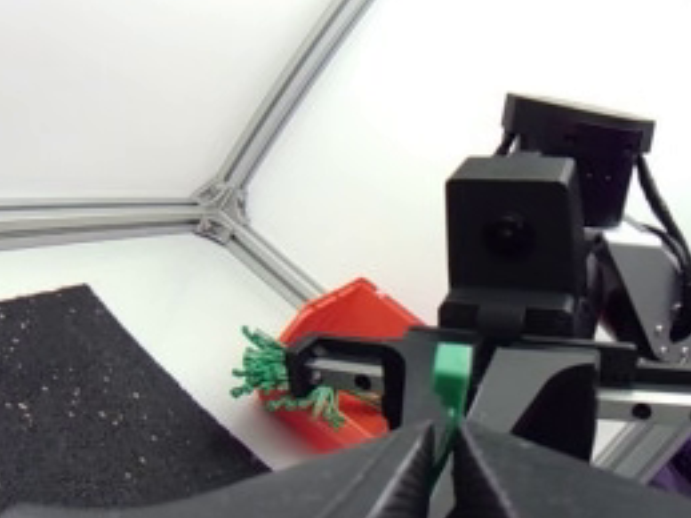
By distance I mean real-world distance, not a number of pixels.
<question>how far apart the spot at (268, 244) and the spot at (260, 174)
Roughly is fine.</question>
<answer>About 4 inches</answer>
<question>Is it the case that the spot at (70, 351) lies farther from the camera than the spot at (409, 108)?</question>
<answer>No</answer>
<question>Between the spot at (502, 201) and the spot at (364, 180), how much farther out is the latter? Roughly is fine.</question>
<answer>About 27 inches</answer>
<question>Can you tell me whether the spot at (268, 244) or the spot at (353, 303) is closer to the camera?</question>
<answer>The spot at (353, 303)</answer>
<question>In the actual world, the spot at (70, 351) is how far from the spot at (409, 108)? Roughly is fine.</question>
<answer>About 22 inches</answer>
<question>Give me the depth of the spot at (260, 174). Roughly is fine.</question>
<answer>About 37 inches</answer>
